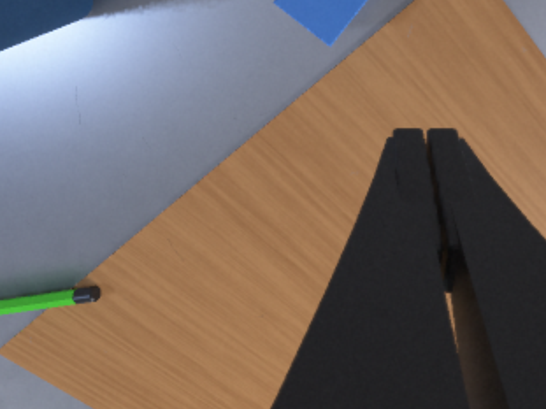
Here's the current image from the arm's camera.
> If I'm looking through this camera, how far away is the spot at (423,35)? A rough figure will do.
18 centimetres
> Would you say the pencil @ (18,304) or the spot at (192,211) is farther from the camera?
The pencil @ (18,304)
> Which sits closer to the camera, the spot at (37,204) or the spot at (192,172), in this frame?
The spot at (192,172)
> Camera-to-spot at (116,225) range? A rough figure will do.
30 centimetres
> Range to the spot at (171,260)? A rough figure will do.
31 centimetres
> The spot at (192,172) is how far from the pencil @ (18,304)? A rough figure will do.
16 centimetres
